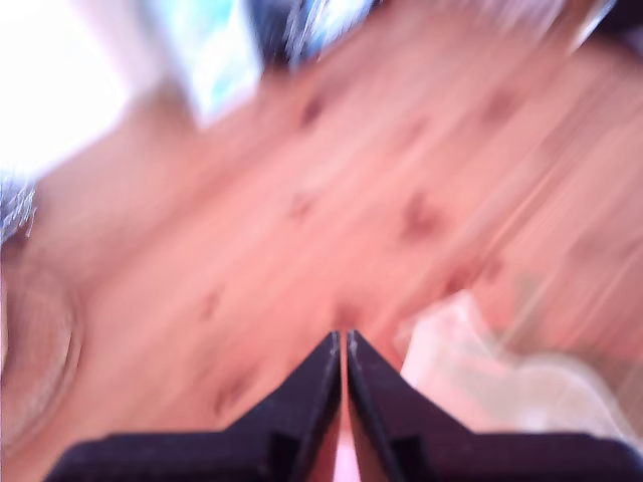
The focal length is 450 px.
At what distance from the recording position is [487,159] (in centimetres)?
62.2

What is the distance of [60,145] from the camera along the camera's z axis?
577mm

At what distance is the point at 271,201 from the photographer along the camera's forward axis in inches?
23.43

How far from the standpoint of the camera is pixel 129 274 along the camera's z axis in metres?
0.53

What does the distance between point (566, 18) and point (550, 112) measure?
0.484 feet

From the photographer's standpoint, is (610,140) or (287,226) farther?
(610,140)

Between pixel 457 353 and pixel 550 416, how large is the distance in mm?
89

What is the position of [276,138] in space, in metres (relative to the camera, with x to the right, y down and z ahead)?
(-0.078, -0.164, 0.687)

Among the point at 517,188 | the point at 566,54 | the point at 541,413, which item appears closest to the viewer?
the point at 541,413

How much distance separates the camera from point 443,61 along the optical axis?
2.428ft

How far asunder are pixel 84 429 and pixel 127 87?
0.42m

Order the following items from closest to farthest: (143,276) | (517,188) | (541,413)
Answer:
1. (541,413)
2. (143,276)
3. (517,188)

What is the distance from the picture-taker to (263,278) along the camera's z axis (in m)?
0.51

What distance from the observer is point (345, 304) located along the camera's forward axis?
47.7cm

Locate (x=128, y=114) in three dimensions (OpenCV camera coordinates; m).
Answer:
(-0.280, -0.184, 0.637)

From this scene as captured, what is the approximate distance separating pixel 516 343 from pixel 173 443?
43.0 cm

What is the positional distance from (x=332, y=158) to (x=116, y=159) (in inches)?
11.91

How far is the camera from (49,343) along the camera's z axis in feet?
1.38

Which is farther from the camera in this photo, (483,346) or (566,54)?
(566,54)

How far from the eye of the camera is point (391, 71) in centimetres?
73.2

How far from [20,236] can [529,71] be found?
0.76 m

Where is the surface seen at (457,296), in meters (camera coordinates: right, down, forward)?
(0.135, 0.052, 0.474)

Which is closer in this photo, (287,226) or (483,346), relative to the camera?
(483,346)
